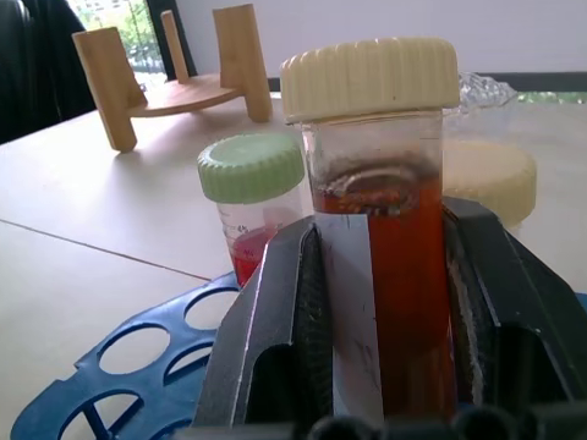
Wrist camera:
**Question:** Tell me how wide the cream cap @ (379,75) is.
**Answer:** 1.2 centimeters.

